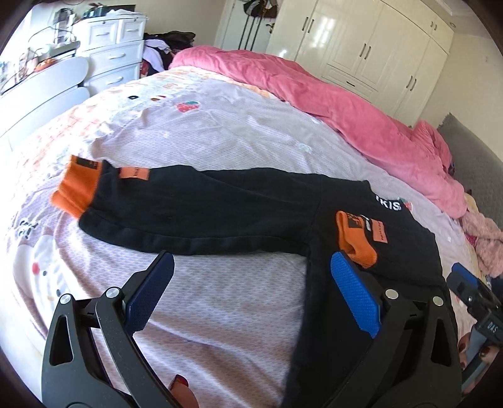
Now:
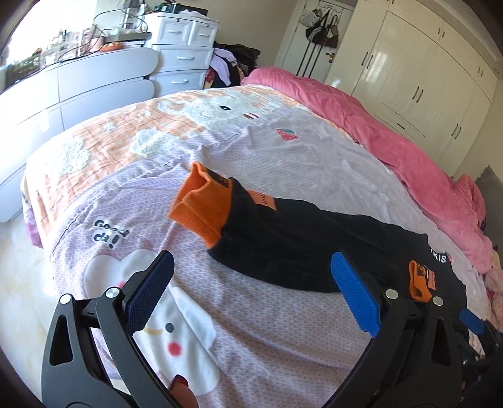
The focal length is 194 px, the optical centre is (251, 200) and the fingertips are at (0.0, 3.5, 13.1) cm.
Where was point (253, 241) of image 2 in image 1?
[112, 211]
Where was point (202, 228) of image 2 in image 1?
[70, 207]
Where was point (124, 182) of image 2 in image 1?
[37, 187]
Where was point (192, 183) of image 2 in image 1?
[65, 173]
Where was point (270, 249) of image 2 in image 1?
[127, 216]
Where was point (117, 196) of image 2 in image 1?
[32, 199]
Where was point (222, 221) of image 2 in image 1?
[87, 199]
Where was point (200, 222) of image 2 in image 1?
[68, 202]
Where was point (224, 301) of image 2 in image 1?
[91, 267]
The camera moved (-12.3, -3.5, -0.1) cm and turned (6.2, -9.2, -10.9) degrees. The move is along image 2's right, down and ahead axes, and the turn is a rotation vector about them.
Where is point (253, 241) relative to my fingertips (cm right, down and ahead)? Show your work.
In image 1: (112, 211)
Lens distortion: too large to triangulate
Depth by eye ≈ 19.0 cm
Right of the camera = (x - centre x) × depth / focal length = (253 - 251) × 19.0 / 194 = 0.2 cm
Down from the camera = (y - centre y) × depth / focal length = (241 - 200) × 19.0 / 194 = 4.0 cm
From the fingertips = (right, down, depth) - fingertips = (0.2, 4.0, 19.0) - (0.0, 3.5, 13.1) = (0.2, 0.5, 5.9) cm
Would the fingertips close on that exact spot? no
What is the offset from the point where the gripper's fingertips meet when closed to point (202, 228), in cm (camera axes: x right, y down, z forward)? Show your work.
In image 1: (70, 207)
Lens distortion: too large to triangulate
Depth by eye ≈ 16.7 cm
Right of the camera = (x - centre x) × depth / focal length = (202 - 251) × 16.7 / 194 = -4.2 cm
Down from the camera = (y - centre y) × depth / focal length = (228 - 200) × 16.7 / 194 = 2.4 cm
From the fingertips = (right, down, depth) - fingertips = (-4.2, 2.4, 16.7) - (0.0, 3.5, 13.1) = (-4.2, -1.1, 3.6) cm
Would the fingertips close on that exact spot? no
